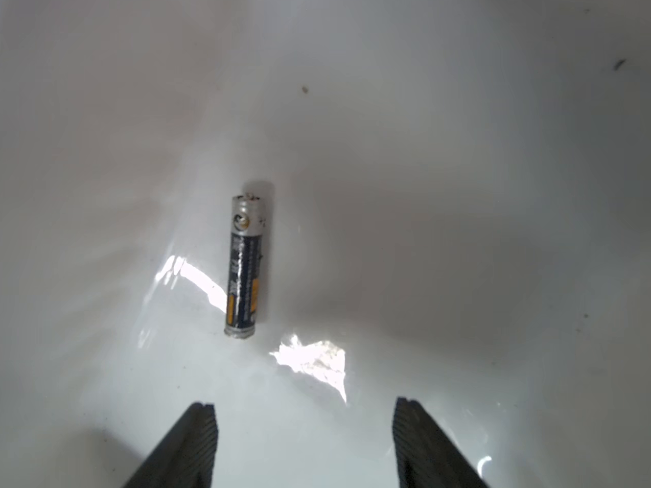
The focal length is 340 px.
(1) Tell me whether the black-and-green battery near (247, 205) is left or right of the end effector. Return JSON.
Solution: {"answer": "left"}
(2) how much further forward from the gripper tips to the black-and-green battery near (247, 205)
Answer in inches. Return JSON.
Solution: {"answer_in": 1.4}
